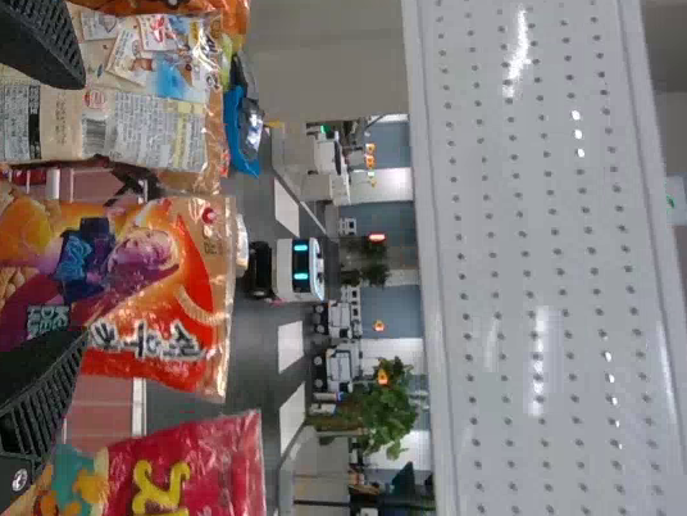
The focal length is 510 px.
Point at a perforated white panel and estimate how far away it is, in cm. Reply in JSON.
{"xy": [533, 208], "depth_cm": 39.9}
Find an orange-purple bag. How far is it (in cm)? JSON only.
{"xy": [98, 284], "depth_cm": 37.0}
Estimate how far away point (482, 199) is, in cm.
40.7
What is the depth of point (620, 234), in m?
0.385
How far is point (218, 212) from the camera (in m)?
0.435
